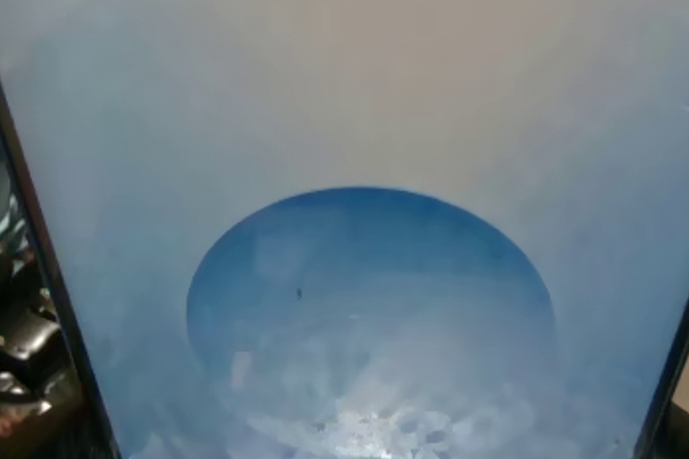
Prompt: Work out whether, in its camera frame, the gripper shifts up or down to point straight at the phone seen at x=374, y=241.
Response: up

